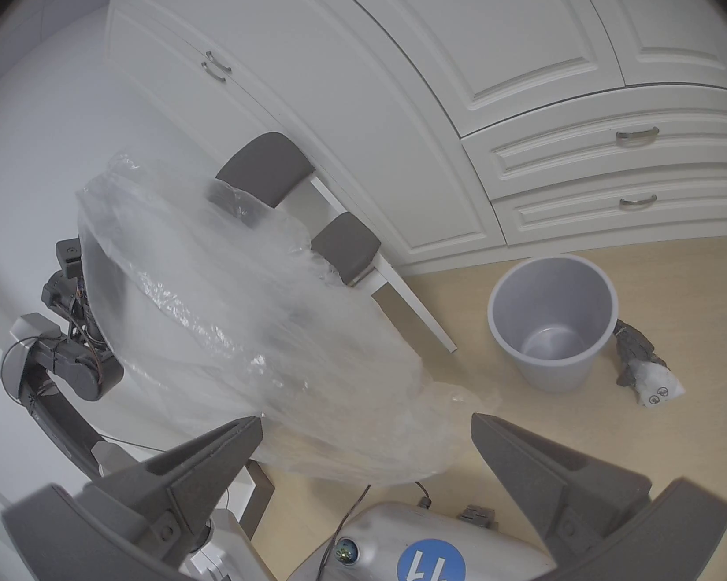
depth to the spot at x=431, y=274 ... 92.7 cm.
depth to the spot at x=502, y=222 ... 59.8 cm.
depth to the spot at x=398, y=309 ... 92.7 cm.
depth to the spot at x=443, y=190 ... 60.0 cm.
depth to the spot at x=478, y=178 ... 52.3 cm.
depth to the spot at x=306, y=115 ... 53.8 cm.
